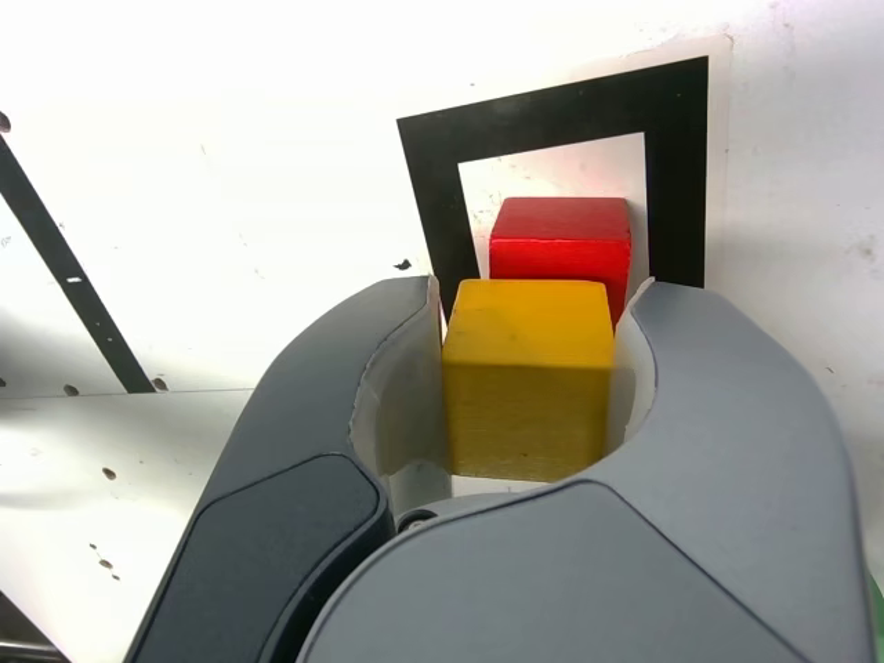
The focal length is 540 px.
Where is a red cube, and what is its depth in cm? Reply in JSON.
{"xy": [562, 239], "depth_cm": 14.4}
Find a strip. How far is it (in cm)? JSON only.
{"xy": [62, 264], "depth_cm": 25.4}
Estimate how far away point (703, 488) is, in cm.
6.1
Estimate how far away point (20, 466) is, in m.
0.360
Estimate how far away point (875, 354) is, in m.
0.190
